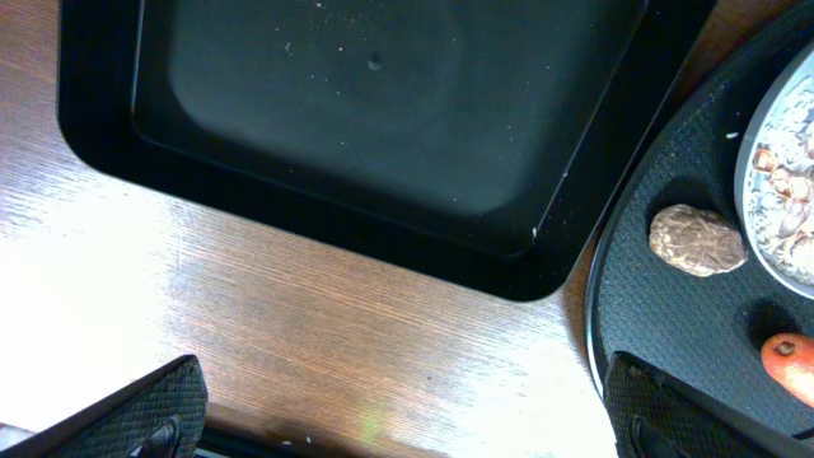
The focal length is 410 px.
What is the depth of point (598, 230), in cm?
25.4
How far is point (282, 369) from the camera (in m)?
0.297
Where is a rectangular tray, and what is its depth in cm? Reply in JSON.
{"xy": [416, 129], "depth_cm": 23.3}
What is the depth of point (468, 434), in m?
0.317
